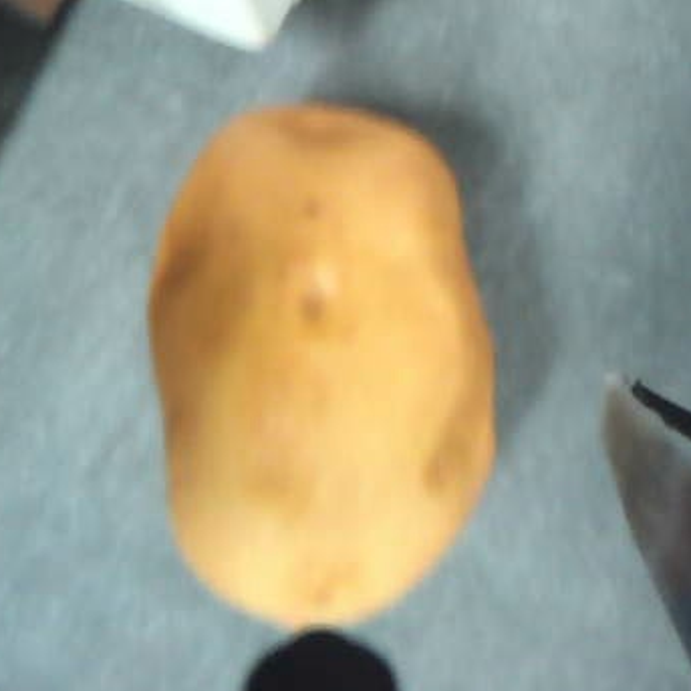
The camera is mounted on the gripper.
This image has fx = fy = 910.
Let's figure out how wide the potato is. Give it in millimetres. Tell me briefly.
Something like 58 millimeters.
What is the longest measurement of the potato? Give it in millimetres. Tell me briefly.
Roughly 90 millimeters.
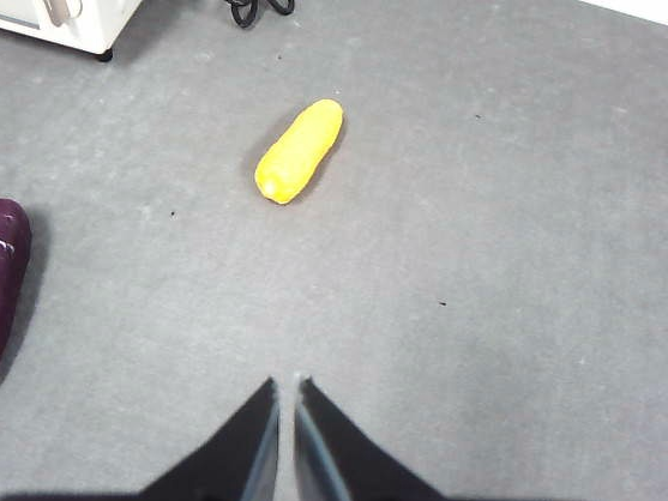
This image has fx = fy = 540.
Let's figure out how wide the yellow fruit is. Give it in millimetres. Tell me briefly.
Something like 43 millimeters.
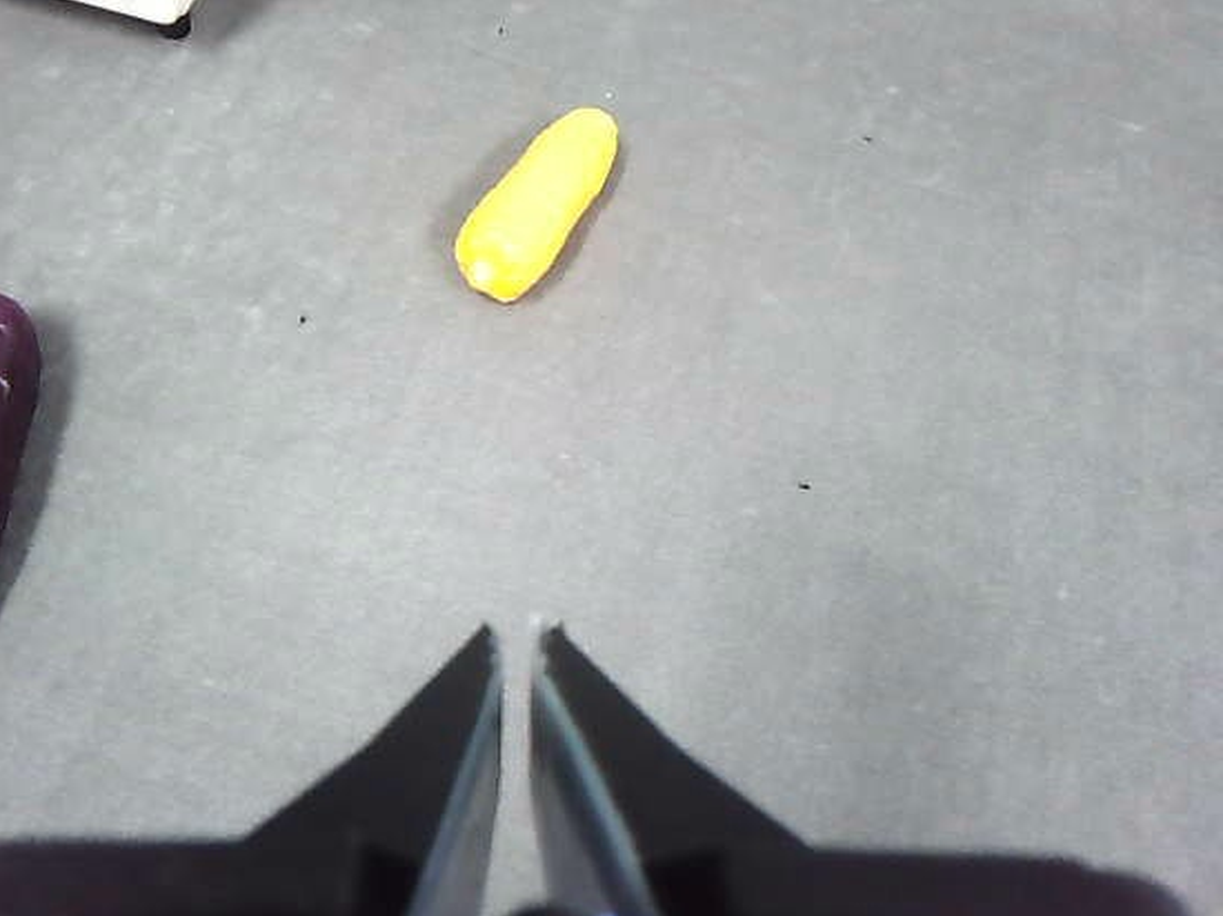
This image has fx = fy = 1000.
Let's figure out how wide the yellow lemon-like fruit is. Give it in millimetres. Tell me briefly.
Something like 43 millimeters.
